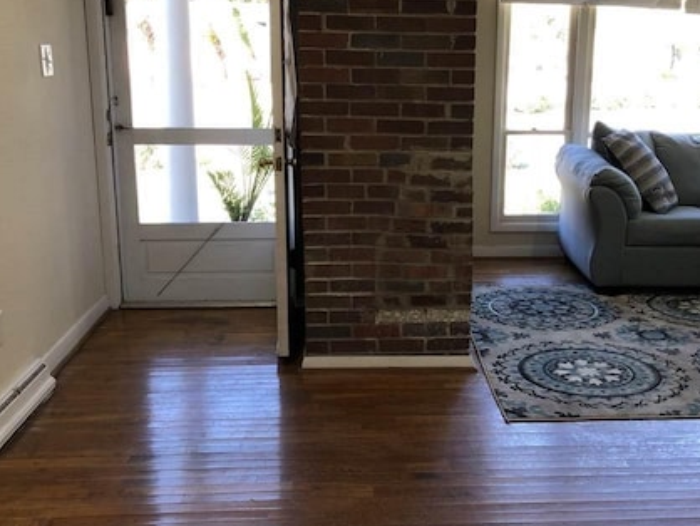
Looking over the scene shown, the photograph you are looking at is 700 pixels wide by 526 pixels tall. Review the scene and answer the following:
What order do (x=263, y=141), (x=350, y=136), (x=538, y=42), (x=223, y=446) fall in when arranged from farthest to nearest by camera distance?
(x=538, y=42) → (x=263, y=141) → (x=350, y=136) → (x=223, y=446)

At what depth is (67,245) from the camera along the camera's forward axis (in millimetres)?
3549

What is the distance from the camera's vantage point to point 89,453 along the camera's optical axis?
2635 millimetres

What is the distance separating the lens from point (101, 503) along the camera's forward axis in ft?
7.65

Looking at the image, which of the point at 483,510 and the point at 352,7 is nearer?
the point at 483,510

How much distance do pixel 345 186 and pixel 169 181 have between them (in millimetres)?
1286

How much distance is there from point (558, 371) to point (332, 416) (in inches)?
40.5

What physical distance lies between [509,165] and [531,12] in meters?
1.00

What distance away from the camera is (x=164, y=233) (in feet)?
13.6

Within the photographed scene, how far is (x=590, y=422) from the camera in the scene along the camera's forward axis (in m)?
2.76

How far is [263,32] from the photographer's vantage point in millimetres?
3936

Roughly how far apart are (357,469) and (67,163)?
2.01 m

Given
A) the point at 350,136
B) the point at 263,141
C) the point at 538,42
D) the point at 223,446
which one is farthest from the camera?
the point at 538,42

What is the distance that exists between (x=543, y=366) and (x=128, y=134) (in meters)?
2.37

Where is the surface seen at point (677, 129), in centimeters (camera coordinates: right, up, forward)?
(223, 91, 506)

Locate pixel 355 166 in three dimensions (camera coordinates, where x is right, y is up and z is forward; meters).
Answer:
(0.03, 0.40, 3.17)

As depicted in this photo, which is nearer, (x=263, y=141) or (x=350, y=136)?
(x=350, y=136)

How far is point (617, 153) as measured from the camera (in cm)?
444

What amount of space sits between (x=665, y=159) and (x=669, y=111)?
0.63m

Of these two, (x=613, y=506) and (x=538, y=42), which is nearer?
(x=613, y=506)

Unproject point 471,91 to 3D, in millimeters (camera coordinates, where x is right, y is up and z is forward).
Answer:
(491, 694, 3075)

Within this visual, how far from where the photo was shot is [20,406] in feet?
9.40

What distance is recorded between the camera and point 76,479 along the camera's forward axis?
2.47m
